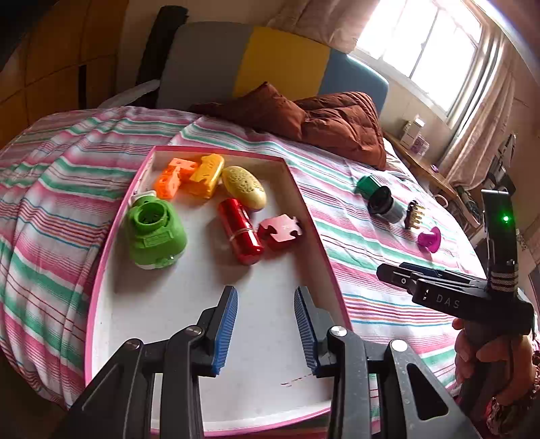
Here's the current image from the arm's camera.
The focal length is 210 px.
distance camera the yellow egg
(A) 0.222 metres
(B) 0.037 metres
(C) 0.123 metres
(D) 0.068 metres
(A)
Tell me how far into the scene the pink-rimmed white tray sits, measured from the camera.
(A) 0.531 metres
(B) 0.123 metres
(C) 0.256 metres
(B)
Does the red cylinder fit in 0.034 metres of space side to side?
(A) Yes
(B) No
(A)
